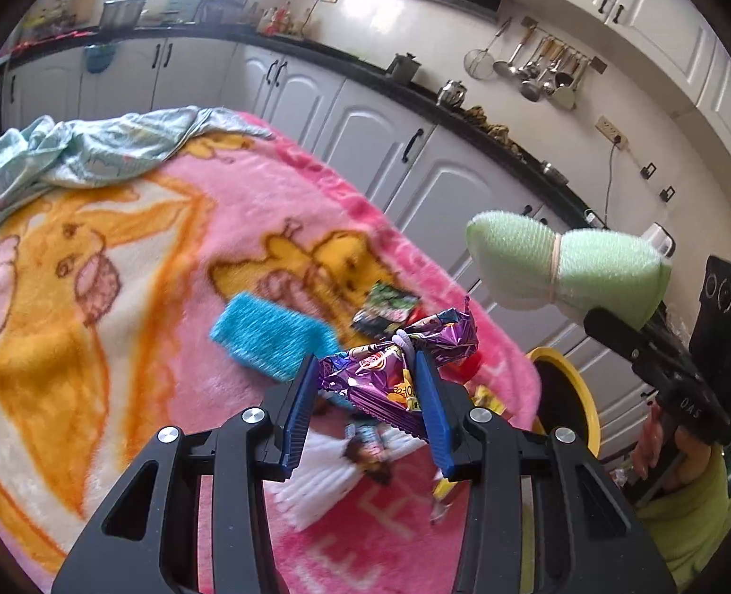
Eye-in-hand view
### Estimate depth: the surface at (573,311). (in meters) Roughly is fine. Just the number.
0.15

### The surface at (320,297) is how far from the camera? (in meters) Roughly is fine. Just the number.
0.28

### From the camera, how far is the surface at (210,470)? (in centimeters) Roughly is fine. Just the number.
6

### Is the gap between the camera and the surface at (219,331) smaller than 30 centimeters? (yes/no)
yes

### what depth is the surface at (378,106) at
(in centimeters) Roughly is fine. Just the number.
83

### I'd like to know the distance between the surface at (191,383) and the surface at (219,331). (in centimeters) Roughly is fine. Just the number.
5

